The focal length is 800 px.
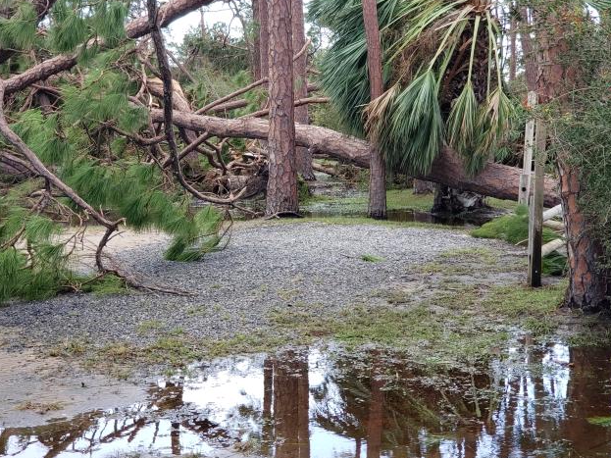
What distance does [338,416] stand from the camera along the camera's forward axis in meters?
4.35

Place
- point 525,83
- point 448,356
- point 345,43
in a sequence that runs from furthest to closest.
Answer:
1. point 345,43
2. point 525,83
3. point 448,356

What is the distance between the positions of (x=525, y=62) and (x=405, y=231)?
16.8ft

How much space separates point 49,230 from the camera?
266 inches

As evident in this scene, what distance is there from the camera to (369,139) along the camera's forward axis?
12.3 m

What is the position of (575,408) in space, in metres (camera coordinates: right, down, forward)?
(1.49, 0.99, 4.43)

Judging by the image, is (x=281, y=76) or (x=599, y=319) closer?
(x=599, y=319)

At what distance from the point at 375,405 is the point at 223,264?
4.47 meters

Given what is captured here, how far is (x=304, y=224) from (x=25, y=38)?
6362 millimetres

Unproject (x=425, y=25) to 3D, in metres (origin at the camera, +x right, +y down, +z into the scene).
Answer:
(1.76, -3.00, 11.77)

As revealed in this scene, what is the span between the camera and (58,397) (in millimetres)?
4664

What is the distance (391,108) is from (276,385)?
7.22 m

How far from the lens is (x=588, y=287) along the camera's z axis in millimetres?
6280

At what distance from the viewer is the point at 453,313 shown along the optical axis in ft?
21.7

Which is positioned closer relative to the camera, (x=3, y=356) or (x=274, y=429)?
(x=274, y=429)

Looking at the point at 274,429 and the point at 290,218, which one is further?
the point at 290,218

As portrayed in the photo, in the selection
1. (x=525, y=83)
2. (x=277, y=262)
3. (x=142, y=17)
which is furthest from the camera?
(x=142, y=17)

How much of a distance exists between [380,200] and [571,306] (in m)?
6.71

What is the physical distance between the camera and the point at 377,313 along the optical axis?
6.61 meters

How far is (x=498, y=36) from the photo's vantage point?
11.7 m

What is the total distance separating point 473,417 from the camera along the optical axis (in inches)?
169

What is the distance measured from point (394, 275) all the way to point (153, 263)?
2.78m

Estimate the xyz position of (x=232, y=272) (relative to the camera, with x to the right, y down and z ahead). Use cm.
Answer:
(-75, 45, 829)
